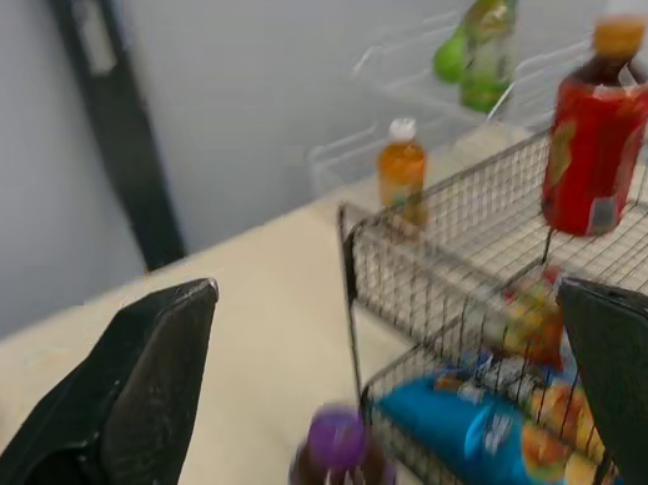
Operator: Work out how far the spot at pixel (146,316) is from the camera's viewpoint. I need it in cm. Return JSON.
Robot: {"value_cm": 7.8}
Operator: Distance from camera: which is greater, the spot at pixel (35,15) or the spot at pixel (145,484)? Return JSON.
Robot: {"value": "spot at pixel (35,15)"}
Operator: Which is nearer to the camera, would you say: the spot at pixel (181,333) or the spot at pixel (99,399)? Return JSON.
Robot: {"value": "spot at pixel (99,399)"}
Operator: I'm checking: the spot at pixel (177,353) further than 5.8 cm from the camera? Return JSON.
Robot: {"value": true}
